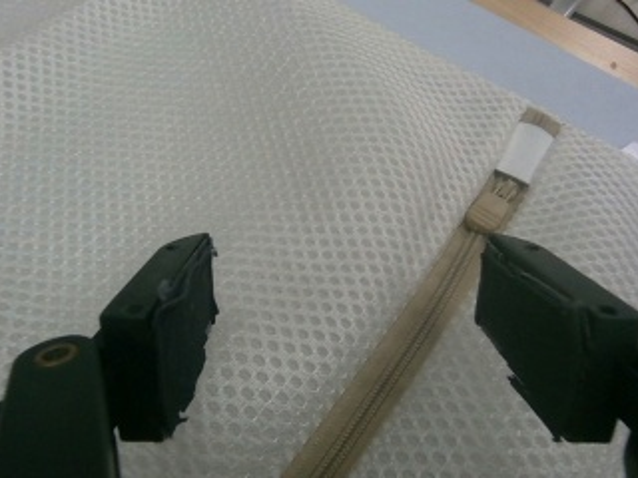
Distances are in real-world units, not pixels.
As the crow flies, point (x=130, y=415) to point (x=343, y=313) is 2.5 in.
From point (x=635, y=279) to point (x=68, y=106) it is 7.4 in.
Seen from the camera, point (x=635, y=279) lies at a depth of 5.3 in.
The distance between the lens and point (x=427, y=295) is 5.0 in.
